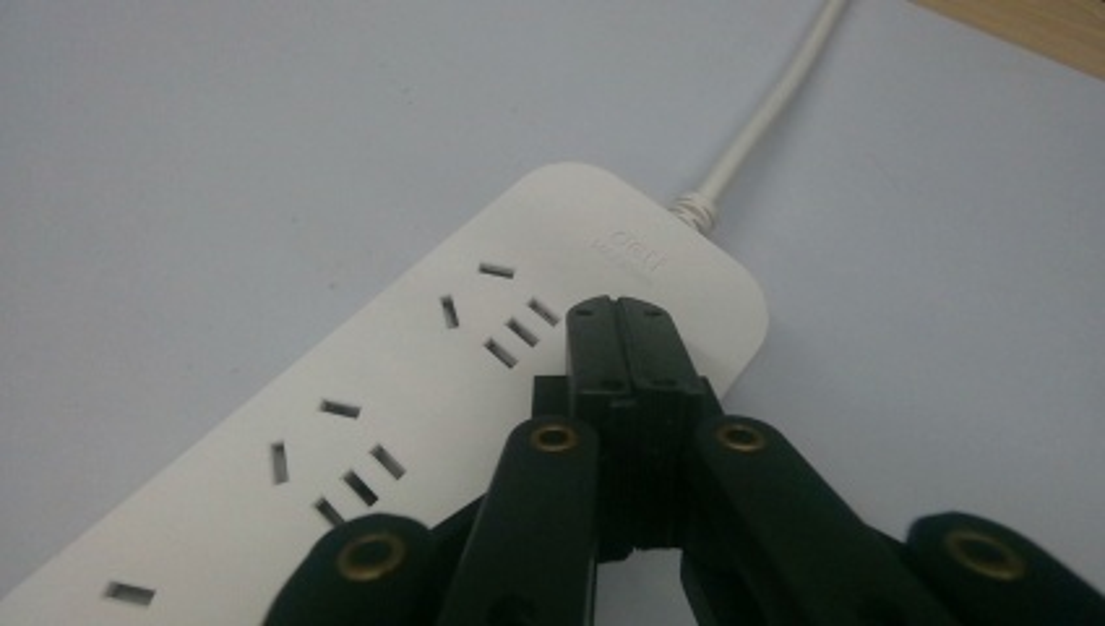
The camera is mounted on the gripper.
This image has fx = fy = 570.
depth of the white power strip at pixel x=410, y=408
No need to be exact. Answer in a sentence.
Seen from the camera, the white power strip at pixel x=410, y=408 lies at a depth of 4 in.

